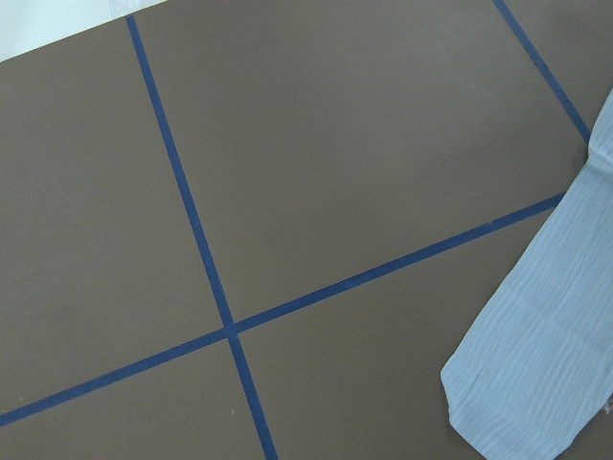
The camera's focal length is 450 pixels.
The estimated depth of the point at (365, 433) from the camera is 38 cm.
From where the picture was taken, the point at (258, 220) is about 45 cm away.
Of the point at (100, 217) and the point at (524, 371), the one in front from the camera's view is the point at (524, 371).
